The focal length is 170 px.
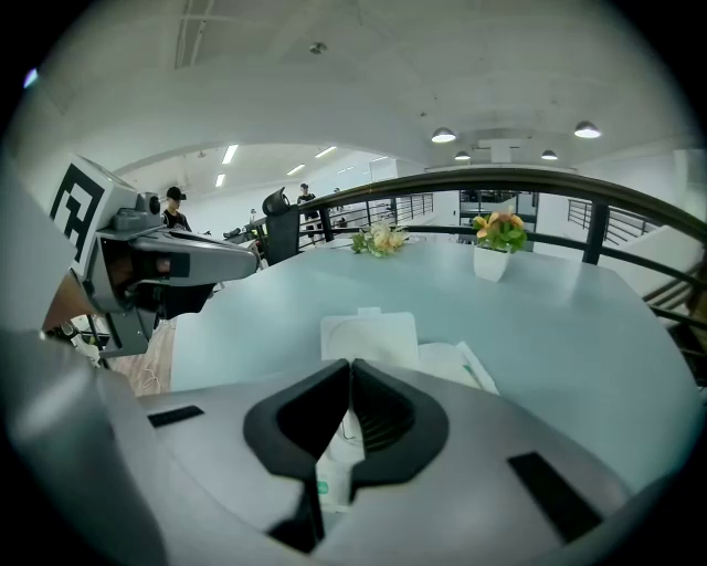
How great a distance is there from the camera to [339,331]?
13.6cm

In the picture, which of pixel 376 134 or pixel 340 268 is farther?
pixel 376 134

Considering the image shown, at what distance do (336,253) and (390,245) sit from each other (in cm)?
21.8

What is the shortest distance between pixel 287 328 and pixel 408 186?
69.6cm

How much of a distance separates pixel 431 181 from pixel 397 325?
655 mm

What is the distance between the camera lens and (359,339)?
13.5 centimetres

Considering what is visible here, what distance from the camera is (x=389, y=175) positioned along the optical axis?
14.709ft

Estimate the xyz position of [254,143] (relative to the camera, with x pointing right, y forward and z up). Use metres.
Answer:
(-1.475, 1.820, 2.012)

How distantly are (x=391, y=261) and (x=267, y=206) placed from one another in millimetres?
1141

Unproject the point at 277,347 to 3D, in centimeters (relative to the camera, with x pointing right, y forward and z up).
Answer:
(-11.4, 22.4, -10.0)

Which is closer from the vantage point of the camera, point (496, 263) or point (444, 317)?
point (444, 317)

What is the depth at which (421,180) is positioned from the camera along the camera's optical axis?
1.939 ft

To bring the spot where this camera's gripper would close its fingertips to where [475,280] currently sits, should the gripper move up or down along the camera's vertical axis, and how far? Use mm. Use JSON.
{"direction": "up", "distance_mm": 52}

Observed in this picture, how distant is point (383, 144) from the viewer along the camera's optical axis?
3351mm

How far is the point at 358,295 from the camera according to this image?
12.84 inches

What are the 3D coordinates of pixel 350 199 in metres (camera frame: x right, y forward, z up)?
(-0.024, 0.879, 0.449)

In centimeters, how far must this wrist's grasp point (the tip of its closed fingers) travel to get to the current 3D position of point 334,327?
3.4

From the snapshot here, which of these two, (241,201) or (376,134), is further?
(241,201)

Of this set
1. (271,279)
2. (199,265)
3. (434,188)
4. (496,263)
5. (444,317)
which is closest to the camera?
(199,265)

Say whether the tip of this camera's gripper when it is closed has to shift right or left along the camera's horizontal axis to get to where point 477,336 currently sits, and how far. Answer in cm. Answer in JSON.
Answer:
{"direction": "right", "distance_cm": 16.4}

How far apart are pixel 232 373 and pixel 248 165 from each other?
5.85 meters

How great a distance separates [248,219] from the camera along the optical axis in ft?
15.42

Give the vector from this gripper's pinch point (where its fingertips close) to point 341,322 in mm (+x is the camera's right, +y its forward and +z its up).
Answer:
(-4, 32, 17)

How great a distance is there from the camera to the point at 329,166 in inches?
185.28

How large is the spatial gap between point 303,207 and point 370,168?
448.6 cm

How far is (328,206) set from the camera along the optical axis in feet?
3.38

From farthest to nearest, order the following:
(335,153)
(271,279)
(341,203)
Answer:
(335,153) → (341,203) → (271,279)
